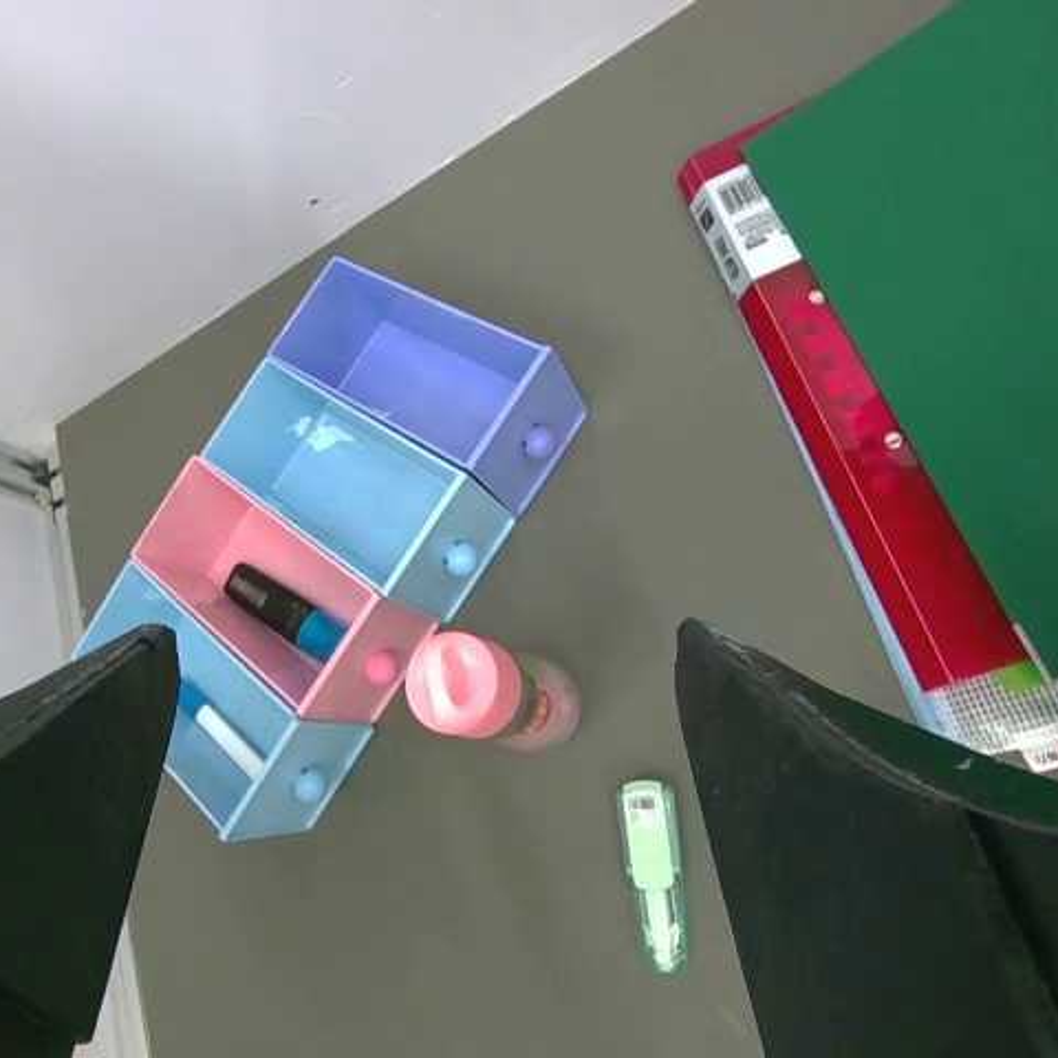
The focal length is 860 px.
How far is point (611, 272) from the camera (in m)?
0.515
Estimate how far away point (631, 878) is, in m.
0.411
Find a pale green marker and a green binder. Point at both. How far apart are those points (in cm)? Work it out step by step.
Pale green marker: pixel (642, 803), depth ≈ 41.2 cm
Green binder: pixel (942, 186), depth ≈ 40.7 cm
Difference across the image ≈ 32.8 cm
Depth difference = 41.2 − 40.7 = 0.5 cm
Total distance = √(difference across the image² + depth difference²) = √(32.8² + 0.5²) = 32.8 cm
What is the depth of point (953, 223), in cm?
40.2
